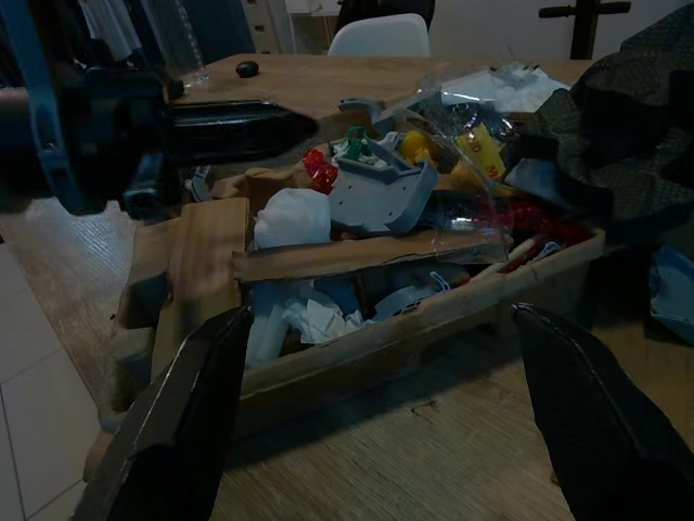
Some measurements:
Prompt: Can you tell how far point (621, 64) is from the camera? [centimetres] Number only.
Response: 19.2

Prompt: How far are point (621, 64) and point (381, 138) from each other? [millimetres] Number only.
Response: 194

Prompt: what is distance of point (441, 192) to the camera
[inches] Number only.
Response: 9.6

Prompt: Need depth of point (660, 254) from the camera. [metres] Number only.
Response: 0.208

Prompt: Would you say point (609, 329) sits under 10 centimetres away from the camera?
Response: no

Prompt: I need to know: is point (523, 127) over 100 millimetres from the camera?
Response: yes

